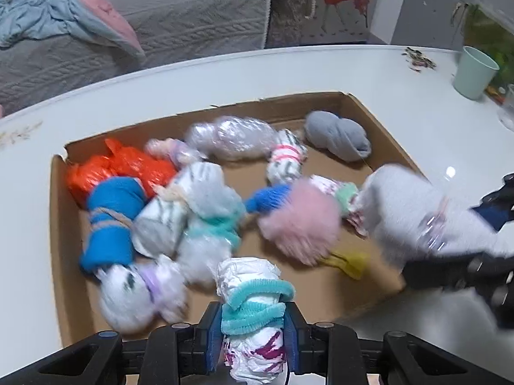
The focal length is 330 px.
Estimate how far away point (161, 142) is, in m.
0.301
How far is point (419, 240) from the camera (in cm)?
16.8
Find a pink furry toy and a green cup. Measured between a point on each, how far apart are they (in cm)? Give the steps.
Pink furry toy: pixel (304, 228), depth ~ 24.7 cm
Green cup: pixel (476, 67), depth ~ 43.6 cm
Difference in the image plane ~ 45.1 cm
Depth difference = 43.6 - 24.7 = 18.9 cm
Distance = sqrt(difference in the image plane**2 + depth difference**2) = sqrt(45.1**2 + 18.9**2) = 48.9 cm
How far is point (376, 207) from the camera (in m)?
0.191
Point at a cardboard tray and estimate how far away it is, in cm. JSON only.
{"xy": [326, 295], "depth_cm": 26.6}
